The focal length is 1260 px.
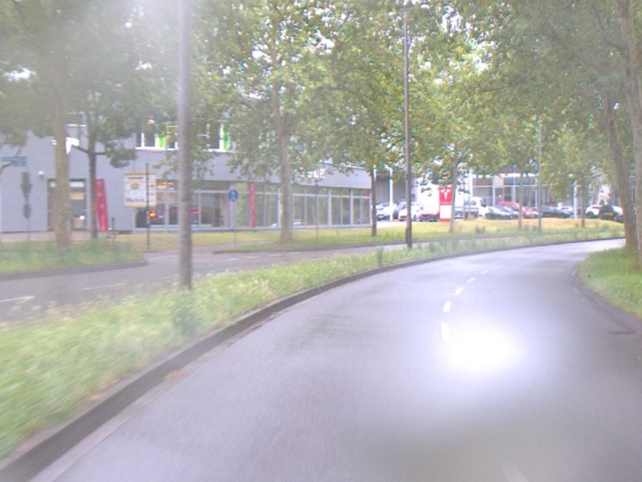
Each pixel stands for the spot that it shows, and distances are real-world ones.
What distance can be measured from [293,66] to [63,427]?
5227 centimetres

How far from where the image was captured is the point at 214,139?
65244 millimetres

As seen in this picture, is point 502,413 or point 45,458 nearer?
point 45,458

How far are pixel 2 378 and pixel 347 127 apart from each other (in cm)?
6155

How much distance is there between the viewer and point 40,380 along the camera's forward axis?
9.52 meters

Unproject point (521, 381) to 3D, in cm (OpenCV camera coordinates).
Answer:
(210, 139, 1323)

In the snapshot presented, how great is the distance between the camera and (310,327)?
1924 cm

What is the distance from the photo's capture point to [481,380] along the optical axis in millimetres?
13317

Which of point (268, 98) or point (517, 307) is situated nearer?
point (517, 307)

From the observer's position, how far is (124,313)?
15.7 metres

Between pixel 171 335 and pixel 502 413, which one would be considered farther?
pixel 171 335

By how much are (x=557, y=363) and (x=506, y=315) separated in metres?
7.94

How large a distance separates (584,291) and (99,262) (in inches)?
597

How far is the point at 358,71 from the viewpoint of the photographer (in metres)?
62.4

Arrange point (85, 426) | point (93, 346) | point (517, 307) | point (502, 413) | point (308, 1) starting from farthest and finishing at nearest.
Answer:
1. point (308, 1)
2. point (517, 307)
3. point (93, 346)
4. point (502, 413)
5. point (85, 426)

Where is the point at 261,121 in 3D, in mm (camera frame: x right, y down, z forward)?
(-2908, -5569, 62178)

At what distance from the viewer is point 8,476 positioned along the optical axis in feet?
23.5

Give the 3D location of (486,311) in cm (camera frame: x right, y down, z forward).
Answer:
(315, 128, 2394)

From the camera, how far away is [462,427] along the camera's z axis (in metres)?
10.0

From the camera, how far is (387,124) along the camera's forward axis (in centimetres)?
7932

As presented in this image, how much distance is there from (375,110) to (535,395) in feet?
196

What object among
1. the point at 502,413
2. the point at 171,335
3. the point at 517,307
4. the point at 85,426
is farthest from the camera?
the point at 517,307

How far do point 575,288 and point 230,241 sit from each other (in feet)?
137
